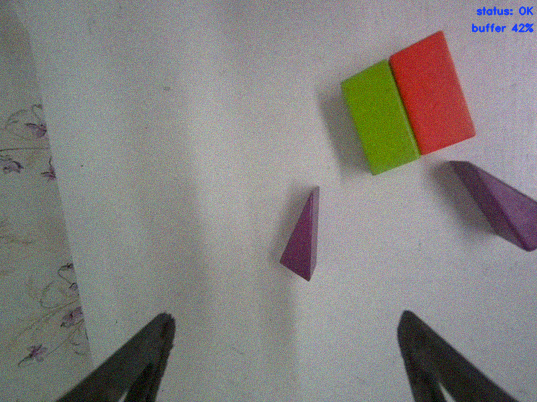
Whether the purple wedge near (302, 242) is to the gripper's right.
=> yes
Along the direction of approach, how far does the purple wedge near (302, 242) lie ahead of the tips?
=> About 7 cm, forward only.
